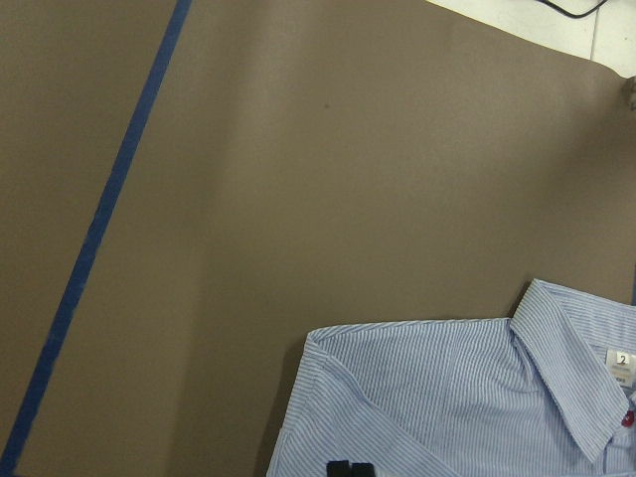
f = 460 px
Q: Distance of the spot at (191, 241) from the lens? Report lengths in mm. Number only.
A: 303
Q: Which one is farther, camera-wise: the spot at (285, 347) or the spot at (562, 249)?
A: spot at (562, 249)
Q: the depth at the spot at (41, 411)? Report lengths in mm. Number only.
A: 269
